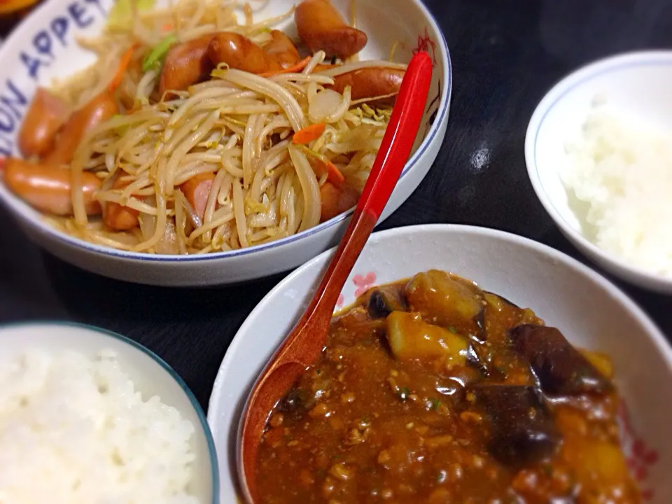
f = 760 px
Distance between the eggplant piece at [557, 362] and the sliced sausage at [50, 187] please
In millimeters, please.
About 235 mm.

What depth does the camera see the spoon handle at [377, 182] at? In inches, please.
Its depth is about 12.6 in.

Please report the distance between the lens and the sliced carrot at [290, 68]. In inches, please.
Its depth is about 15.4 in.

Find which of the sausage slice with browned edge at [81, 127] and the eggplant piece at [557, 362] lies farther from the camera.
Looks like the sausage slice with browned edge.

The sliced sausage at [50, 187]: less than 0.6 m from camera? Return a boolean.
True

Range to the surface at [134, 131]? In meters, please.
It's about 0.367 m away.

